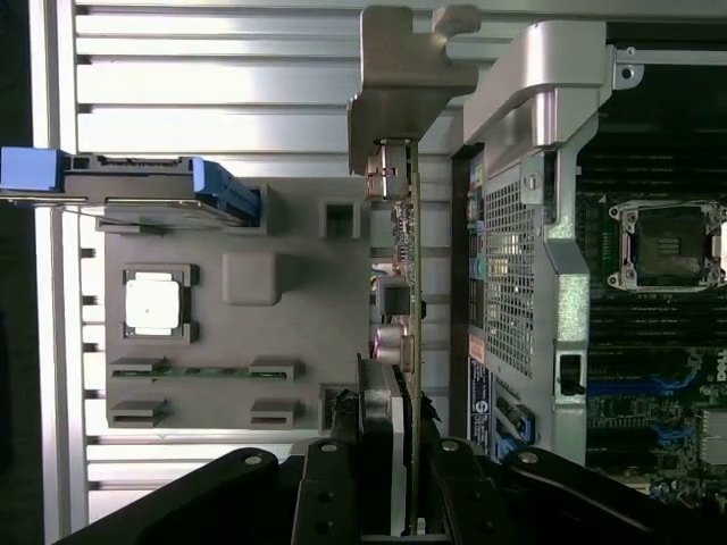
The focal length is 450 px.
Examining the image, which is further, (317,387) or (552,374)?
(317,387)

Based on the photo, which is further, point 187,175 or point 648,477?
point 648,477

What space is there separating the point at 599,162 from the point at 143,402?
417mm

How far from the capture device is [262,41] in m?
0.37

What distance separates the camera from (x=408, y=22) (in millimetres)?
100

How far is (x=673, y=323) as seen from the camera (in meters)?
0.36

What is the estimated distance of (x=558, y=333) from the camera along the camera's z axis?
0.695 feet

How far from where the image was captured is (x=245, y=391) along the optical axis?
370 mm

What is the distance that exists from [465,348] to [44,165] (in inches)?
11.88

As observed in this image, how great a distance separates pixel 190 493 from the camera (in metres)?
0.09

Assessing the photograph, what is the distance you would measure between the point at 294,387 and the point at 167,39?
0.31 m

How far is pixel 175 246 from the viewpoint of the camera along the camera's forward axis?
36.4 centimetres

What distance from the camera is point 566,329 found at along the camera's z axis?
0.694 feet

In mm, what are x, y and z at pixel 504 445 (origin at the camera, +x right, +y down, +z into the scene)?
(106, 125, 332)

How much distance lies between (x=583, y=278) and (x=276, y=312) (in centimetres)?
24.0

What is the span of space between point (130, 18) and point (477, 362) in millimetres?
404

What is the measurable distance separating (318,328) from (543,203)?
21.1 cm

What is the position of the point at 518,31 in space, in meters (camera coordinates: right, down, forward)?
(0.131, -0.207, 0.372)

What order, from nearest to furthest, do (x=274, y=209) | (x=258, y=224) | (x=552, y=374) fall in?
(x=552, y=374) → (x=258, y=224) → (x=274, y=209)

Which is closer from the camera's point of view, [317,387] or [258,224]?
[258,224]

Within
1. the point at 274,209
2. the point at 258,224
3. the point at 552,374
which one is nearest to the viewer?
the point at 552,374

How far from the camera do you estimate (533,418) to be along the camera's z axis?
235 millimetres

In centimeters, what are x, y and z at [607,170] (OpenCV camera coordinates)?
(19.7, -8.6, 35.8)
